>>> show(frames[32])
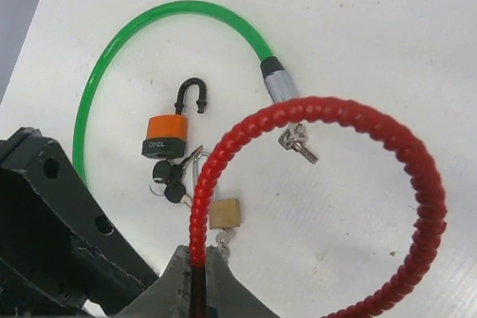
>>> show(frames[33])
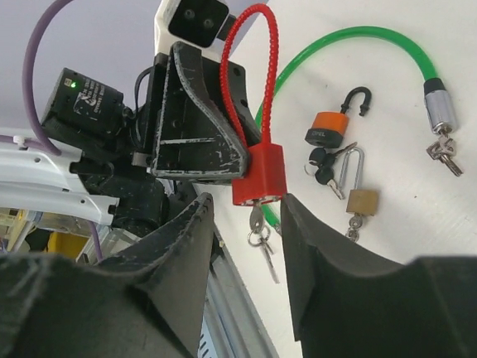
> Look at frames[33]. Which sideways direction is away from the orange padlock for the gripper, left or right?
left
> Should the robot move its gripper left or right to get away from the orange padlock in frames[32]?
right
